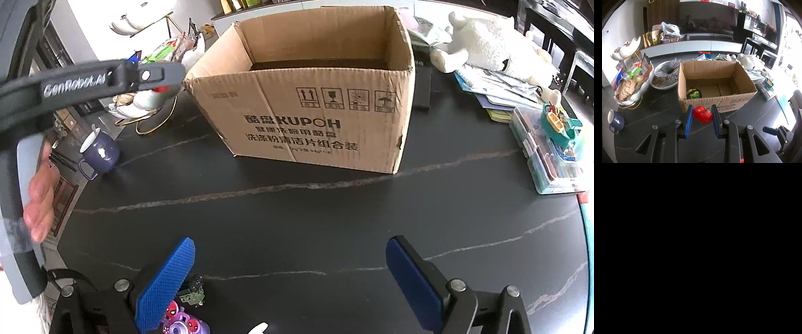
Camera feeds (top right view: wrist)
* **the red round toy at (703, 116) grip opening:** 1.9 cm
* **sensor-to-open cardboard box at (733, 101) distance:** 21.1 cm
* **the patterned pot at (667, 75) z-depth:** 33.7 cm
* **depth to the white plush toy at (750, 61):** 42.8 cm
